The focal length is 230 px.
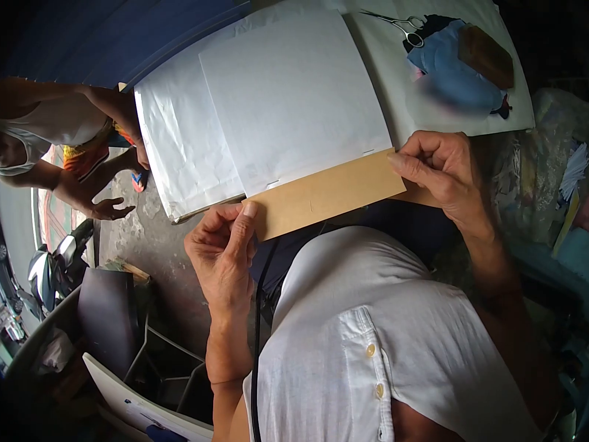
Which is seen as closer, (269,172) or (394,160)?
(394,160)

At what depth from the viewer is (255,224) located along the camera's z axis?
0.726 ft

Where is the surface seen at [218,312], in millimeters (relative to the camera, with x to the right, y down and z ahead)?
(-82, 96, 216)

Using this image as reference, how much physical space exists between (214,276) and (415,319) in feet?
0.65

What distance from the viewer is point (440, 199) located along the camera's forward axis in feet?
0.55

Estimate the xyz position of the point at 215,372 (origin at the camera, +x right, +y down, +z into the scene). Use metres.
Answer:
(-0.134, 0.245, 0.290)

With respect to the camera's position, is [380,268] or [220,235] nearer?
[220,235]

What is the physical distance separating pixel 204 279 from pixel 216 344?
118 mm

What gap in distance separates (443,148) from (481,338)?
187 millimetres

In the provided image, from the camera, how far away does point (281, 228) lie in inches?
9.02

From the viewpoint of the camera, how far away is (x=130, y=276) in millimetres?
1000

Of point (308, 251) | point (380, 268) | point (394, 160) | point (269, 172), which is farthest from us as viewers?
point (308, 251)

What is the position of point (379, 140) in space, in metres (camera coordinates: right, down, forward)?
(0.085, -0.081, 0.204)

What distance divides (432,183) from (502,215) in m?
0.79

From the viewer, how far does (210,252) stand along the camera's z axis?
0.695ft

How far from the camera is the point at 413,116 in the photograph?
0.21m

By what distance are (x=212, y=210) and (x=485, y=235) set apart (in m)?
0.29

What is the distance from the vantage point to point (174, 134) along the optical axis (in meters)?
0.22

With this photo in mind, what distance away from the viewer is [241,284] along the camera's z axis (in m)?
0.21

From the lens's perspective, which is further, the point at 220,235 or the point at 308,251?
the point at 308,251

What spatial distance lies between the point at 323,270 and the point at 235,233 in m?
0.17

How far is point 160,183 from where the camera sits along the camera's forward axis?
237 mm

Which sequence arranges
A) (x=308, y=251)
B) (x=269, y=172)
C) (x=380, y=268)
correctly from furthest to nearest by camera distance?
(x=308, y=251) → (x=380, y=268) → (x=269, y=172)
